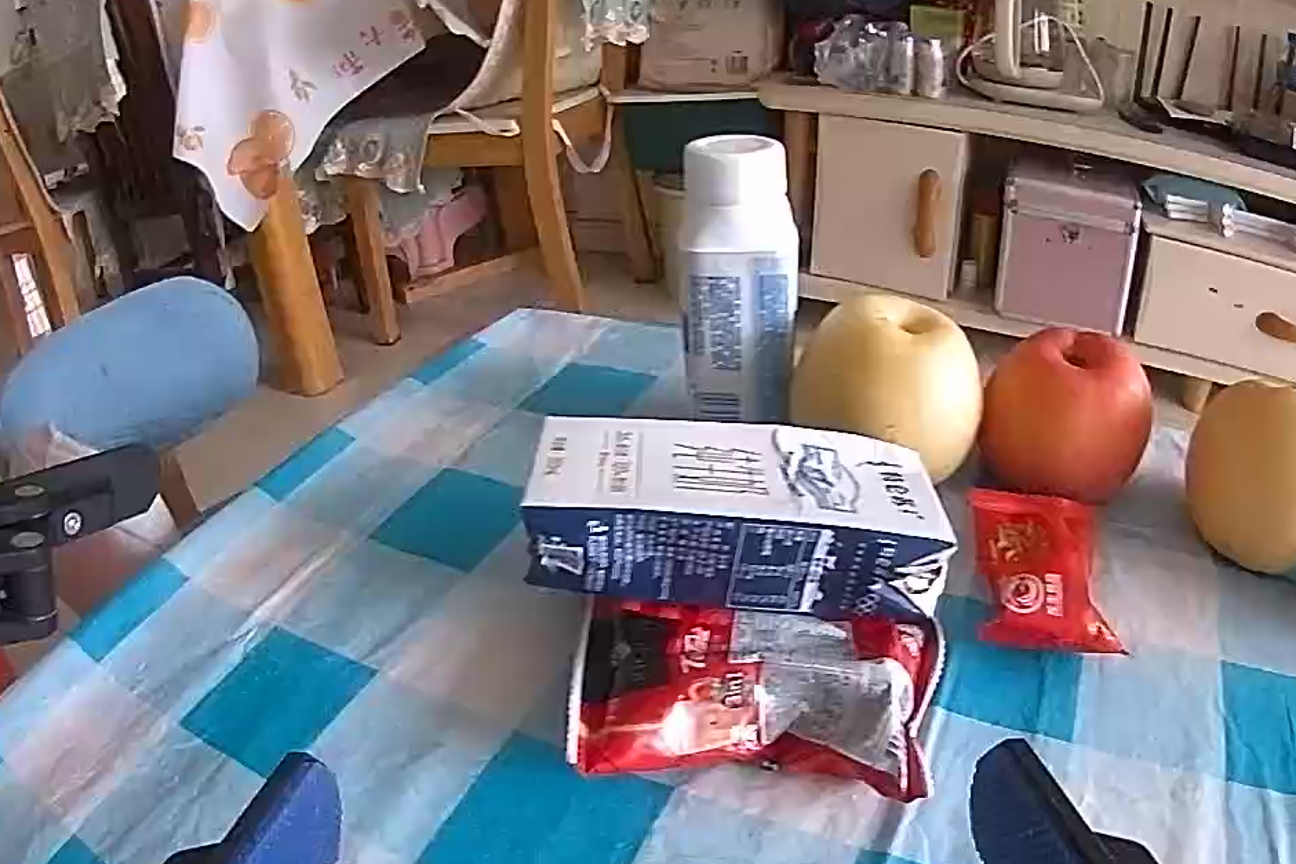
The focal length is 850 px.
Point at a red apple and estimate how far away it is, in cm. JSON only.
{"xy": [1067, 419], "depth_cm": 29.8}
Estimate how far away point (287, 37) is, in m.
1.065
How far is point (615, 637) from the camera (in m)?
0.259
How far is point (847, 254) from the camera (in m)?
1.344
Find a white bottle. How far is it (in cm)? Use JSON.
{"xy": [738, 226], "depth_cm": 30.9}
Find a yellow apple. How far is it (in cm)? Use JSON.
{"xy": [891, 369], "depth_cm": 30.2}
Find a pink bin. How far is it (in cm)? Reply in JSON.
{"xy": [1067, 214], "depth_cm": 109.6}
